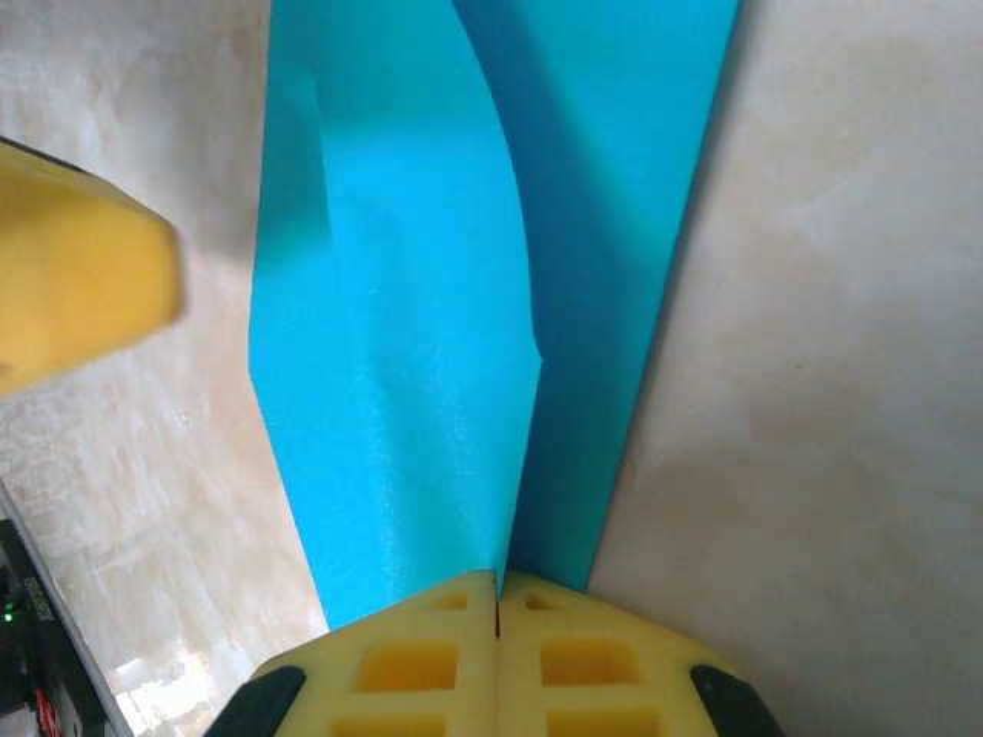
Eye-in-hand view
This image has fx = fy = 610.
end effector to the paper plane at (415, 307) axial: 0.02 m
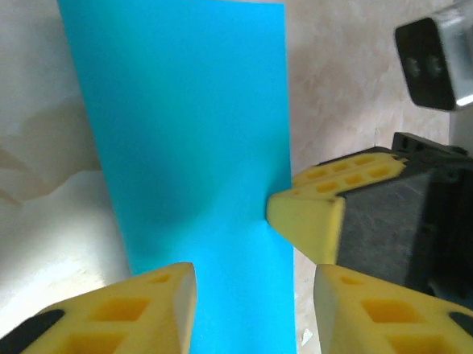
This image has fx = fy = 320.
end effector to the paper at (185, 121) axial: 0.04 m
